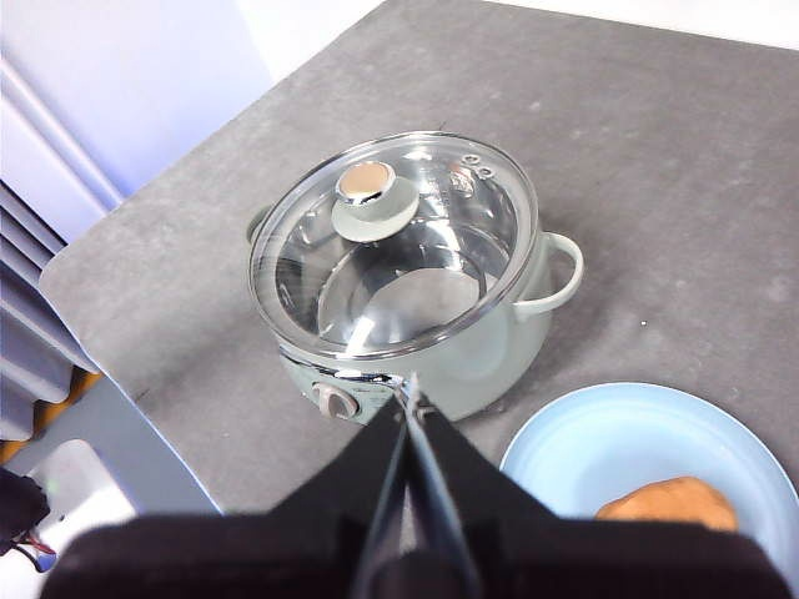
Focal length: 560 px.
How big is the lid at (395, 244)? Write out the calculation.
Real size ≈ 23.4 cm
Endpoints: (259, 303), (531, 187)
Size in pixels = √((531 - 259)² + (303 - 187)²) = 296 px
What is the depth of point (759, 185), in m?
0.551
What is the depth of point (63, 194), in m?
1.332
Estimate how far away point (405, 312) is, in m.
0.547
